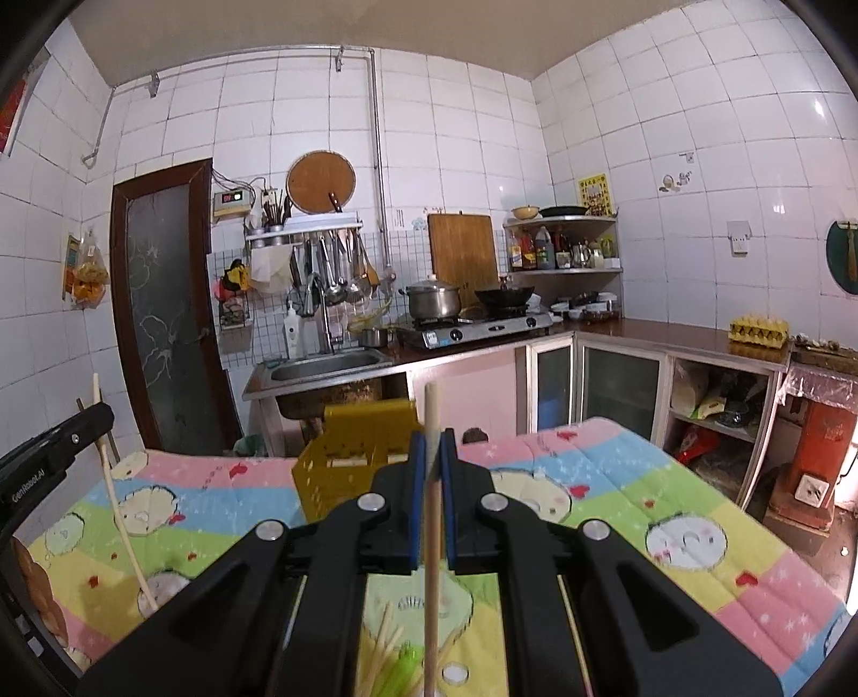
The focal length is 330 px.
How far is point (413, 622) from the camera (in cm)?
22.6
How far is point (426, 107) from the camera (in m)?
1.678
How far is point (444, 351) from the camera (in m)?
1.347
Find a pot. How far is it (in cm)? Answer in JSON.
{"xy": [433, 298], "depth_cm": 145.2}
